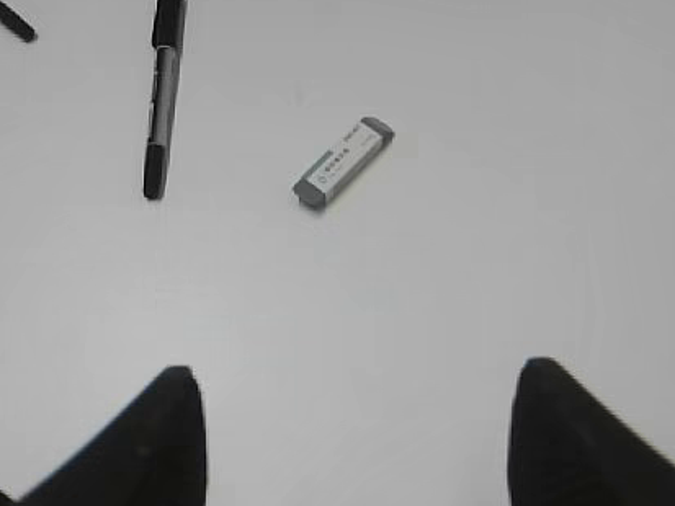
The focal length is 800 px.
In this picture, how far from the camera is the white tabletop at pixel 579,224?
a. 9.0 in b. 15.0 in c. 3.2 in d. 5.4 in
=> b. 15.0 in
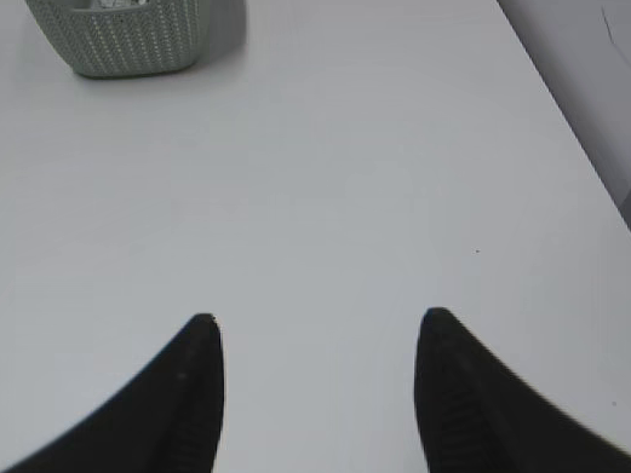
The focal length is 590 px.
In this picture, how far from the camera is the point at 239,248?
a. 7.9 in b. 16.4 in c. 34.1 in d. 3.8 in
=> b. 16.4 in
